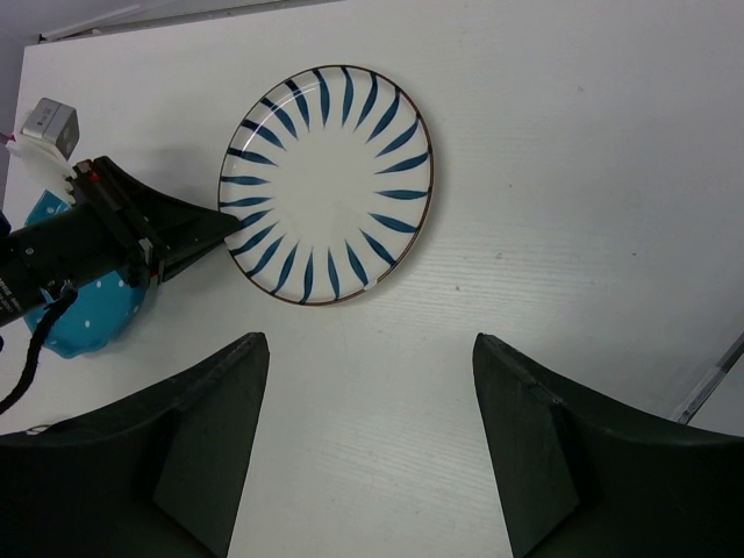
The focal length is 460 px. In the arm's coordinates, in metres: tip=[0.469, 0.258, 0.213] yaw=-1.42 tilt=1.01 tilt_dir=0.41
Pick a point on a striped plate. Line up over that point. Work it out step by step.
Striped plate: at (327, 177)
Spot straight below the gripper: (477, 332)
Error right in the picture ≈ -0.120 m
Error up in the picture ≈ 0.130 m
Picture right, in the arm's axes = (cos(yaw), sin(yaw)) = (cos(-1.42), sin(-1.42)) = (0.150, -0.989)
Picture up, in the arm's axes = (-sin(yaw), cos(yaw)) = (0.989, 0.150)
Move = error right · picture right + error up · picture up = -0.120 · (0.150, -0.989) + 0.130 · (0.989, 0.150) = (0.111, 0.138) m
New position = tip + move = (0.469, 0.258) + (0.111, 0.138) = (0.580, 0.396) m
Length of the move = √(0.111² + 0.138²) = 0.177 m
Already lined up (within 0.02 m)? 0.177 ≥ 0.02, so no
